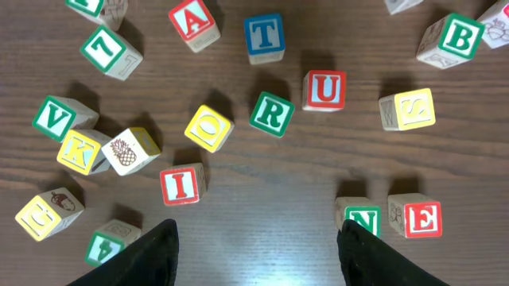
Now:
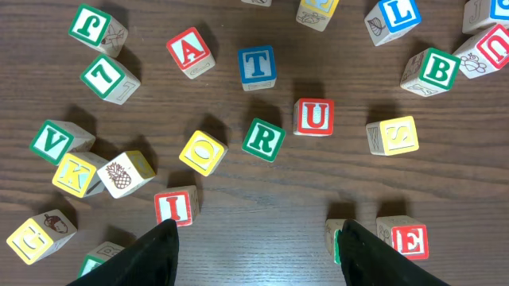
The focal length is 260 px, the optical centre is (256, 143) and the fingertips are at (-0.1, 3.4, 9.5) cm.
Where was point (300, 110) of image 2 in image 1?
[310, 82]
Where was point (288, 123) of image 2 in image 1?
[296, 98]
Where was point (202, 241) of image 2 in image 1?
[209, 219]
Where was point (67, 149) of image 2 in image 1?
[71, 126]
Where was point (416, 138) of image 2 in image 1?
[433, 112]
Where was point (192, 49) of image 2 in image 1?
[196, 19]
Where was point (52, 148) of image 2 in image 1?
[55, 125]
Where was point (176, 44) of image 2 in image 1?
[179, 14]
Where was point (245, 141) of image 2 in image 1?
[252, 116]
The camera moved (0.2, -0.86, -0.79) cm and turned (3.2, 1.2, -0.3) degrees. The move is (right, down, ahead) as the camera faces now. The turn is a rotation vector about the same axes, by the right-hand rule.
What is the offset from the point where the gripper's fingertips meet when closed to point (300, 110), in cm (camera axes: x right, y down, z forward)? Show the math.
Same point in image 1: (310, 82)
Lens distortion: small
Without the rotation = (310, 82) rotated by (-3.2, -1.2, 0.3) degrees = (304, 98)
Shift in y = 98 - 110 = -12 px
Pixels from centre = 98 - 143 = -45 px
Depth = (focal length * move down - pixels from centre * move ahead) / shift = (260 * (-0.86) - (-45) * (-0.79)) / (-12) = (-223.6 - 35.55) / (-12) = -259.15 / (-12) = 21.6 cm
Right of the camera = (x - centre x) * depth / focal length = (300 - 256) * 21.6 / 260 = 3.7 cm
Down from the camera = (y - centre y) * depth / focal length = (110 - 143) * 21.6 / 260 = -2.7 cm
From the fingertips = (right, down, depth) - fingertips = (3.7, -2.7, 21.6) - (-0.1, 3.4, 9.5) = (3.8, -6.1, 12.1) cm
If I closed now, would that point be between the fingertips? no
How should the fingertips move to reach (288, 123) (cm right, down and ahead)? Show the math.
Same point in image 1: (296, 98)
Lens distortion: small
Without the rotation = (296, 98) rotated by (-3.2, -1.2, 0.3) degrees = (290, 113)
Shift in y = 113 - 123 = -10 px
Pixels from centre = 113 - 143 = -30 px
Depth = (focal length * move down - pixels from centre * move ahead) / shift = (260 * (-0.86) - (-30) * (-0.79)) / (-10) = (-223.6 - 23.7) / (-10) = -247.3 / (-10) = 24.7 cm
Right of the camera = (x - centre x) * depth / focal length = (288 - 256) * 24.7 / 260 = 3.0 cm
Down from the camera = (y - centre y) * depth / focal length = (123 - 143) * 24.7 / 260 = -1.9 cm
From the fingertips = (right, down, depth) - fingertips = (3.0, -1.9, 24.7) - (-0.1, 3.4, 9.5) = (3.1, -5.3, 15.2) cm
If I closed now, would that point be between the fingertips? no
